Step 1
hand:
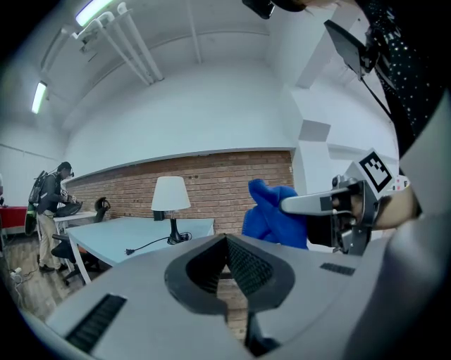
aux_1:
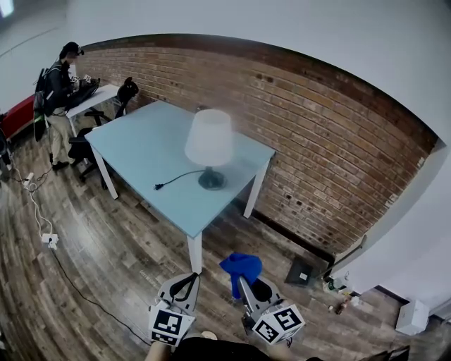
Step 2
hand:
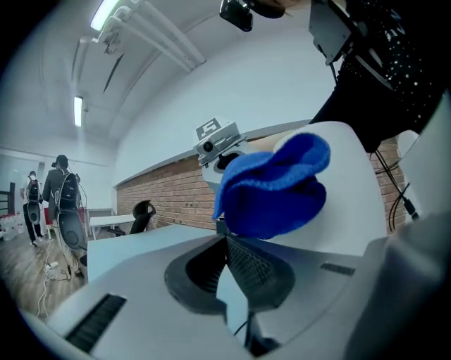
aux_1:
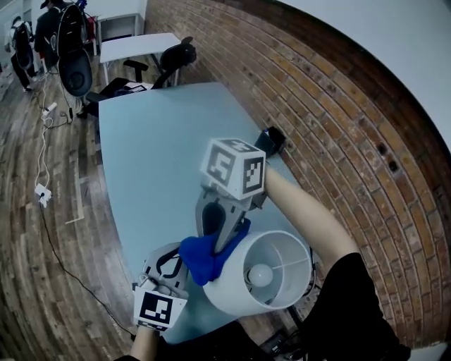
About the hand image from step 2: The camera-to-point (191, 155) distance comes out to 103 centimetres.
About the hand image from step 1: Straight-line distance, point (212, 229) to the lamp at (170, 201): 61 centimetres.
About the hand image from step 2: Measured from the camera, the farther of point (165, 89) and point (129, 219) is point (165, 89).
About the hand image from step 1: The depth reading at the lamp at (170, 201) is 48 centimetres.
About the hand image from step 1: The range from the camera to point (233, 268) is 9 centimetres.
